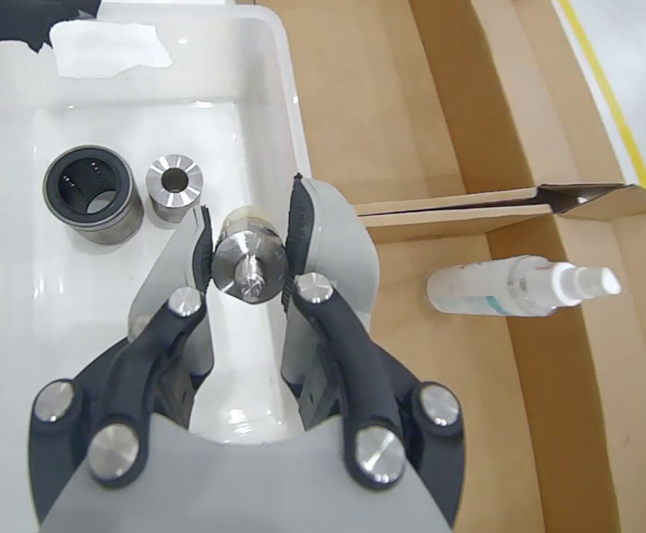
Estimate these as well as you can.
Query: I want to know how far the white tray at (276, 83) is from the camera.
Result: ~8.6 inches
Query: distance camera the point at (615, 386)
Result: ~13.1 inches
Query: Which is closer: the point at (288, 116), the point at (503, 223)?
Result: the point at (288, 116)
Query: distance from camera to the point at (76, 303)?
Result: ~9.3 inches
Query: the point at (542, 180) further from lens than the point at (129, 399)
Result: yes
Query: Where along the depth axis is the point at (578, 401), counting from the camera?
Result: ~12.5 inches
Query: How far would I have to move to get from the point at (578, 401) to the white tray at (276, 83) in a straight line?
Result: ~13.3 inches
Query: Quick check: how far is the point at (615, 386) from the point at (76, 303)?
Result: ~17.1 inches
